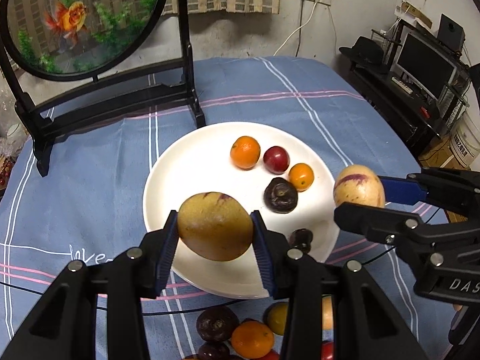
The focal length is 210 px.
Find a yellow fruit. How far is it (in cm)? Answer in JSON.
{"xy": [214, 225], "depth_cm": 9.6}
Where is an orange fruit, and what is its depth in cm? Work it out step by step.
Location: (246, 148)
Opposite edges: (236, 165), (254, 139)
Size in pixels = sqrt((254 - 236)^2 + (165 - 139)^2) = 32 px
Real size ≈ 4.4 cm
Distance = focal length * real size / size in pixels = 210 * 4.4 / 32 = 28.9 cm
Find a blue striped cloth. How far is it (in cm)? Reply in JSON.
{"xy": [83, 212], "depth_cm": 25.6}
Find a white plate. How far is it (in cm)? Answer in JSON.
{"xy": [196, 163], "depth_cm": 29.9}
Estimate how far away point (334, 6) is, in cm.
75.5
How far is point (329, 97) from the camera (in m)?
0.402
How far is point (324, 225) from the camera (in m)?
0.224
